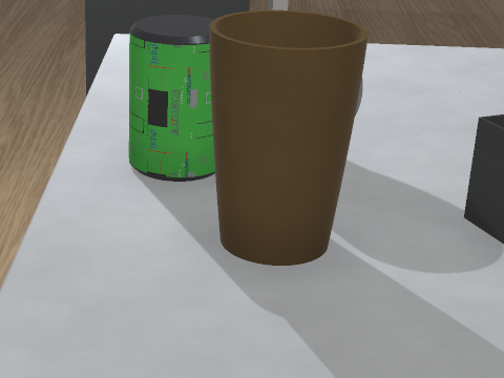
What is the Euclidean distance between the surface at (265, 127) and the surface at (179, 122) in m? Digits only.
0.15
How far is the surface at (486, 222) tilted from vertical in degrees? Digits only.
0
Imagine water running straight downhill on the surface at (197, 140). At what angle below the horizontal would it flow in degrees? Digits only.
90
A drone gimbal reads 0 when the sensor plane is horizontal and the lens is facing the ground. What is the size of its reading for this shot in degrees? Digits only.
67
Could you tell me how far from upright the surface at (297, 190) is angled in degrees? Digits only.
6
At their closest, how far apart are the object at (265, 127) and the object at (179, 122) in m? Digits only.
0.06
